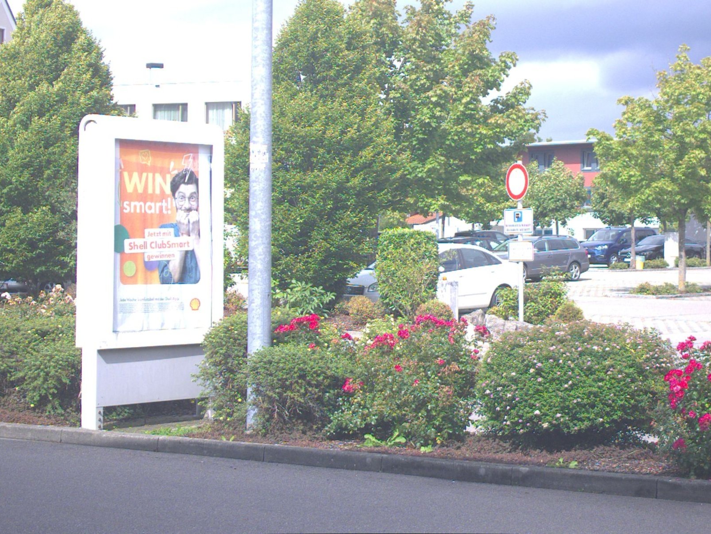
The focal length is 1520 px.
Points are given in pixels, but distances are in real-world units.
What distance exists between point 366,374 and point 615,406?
2.36m

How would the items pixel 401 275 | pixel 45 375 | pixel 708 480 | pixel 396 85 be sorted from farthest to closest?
pixel 396 85 > pixel 401 275 > pixel 45 375 > pixel 708 480

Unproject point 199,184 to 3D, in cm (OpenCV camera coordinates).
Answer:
(-141, -73, 1371)

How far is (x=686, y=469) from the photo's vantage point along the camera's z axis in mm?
9325

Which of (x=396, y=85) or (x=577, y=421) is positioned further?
(x=396, y=85)

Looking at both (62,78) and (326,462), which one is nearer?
(326,462)

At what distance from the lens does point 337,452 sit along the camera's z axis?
36.2 feet

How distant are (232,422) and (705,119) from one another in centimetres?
2751

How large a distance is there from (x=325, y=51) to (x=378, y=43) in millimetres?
1091

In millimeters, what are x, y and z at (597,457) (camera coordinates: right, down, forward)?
(1632, 1272, 10227)

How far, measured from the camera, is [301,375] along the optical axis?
11496mm

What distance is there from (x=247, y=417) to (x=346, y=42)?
1496cm

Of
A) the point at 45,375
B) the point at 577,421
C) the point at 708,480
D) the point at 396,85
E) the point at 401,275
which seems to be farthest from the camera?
the point at 396,85

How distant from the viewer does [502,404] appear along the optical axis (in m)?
10.5

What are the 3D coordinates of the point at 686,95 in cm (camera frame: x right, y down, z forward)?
(839, -431, 3845)

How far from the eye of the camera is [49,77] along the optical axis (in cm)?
3313

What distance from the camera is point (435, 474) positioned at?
400 inches

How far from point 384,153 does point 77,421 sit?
1352 cm

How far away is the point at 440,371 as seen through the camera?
35.8ft

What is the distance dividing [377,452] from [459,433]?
600 millimetres

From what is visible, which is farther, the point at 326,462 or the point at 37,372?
the point at 37,372

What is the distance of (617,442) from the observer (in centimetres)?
1063

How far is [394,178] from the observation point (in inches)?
1067
